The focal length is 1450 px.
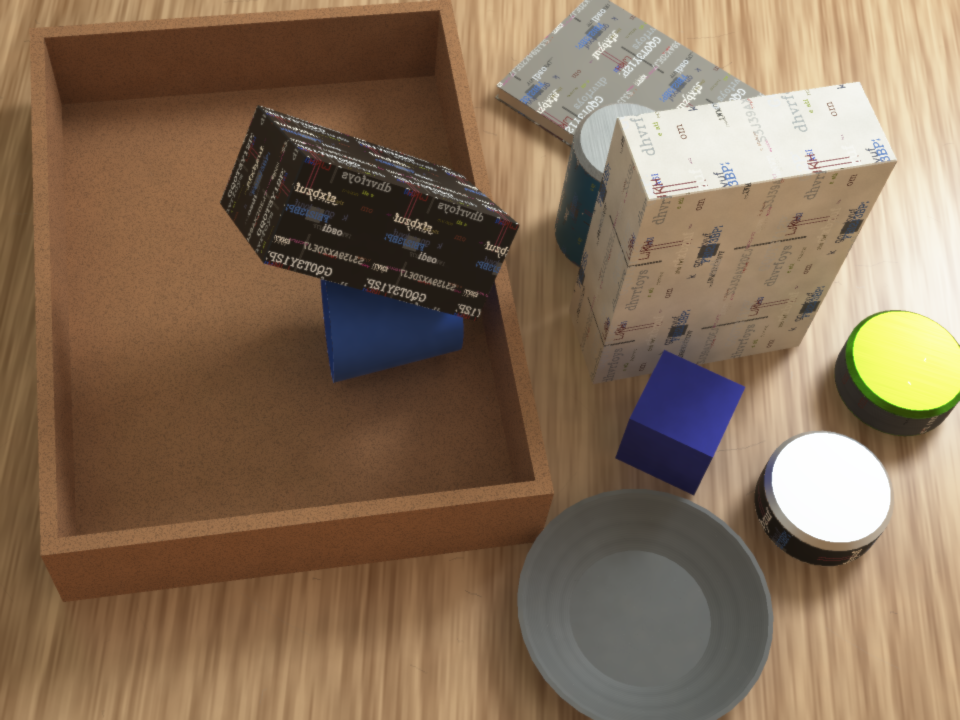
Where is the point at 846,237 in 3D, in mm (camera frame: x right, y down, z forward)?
(229, -76, 904)

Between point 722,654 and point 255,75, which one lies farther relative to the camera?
point 255,75

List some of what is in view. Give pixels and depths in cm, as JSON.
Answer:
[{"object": "box", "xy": [724, 226], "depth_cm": 85.6}]

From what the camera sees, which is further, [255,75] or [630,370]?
[255,75]

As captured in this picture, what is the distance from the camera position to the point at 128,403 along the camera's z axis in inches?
37.72

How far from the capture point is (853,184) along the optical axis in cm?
85.1

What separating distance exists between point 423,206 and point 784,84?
42.0 cm

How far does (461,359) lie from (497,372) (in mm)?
35

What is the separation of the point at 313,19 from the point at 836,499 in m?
0.496

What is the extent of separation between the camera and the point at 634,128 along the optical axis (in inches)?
32.92

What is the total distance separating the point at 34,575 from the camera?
898 millimetres

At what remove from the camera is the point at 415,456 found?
95.5cm

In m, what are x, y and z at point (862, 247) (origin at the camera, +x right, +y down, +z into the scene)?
(0.283, -0.083, 1.073)

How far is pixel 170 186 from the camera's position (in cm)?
104.8

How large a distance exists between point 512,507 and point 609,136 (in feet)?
0.860

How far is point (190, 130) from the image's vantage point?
1.074 m

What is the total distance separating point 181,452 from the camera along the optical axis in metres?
0.944

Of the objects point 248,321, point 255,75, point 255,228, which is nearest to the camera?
point 255,228
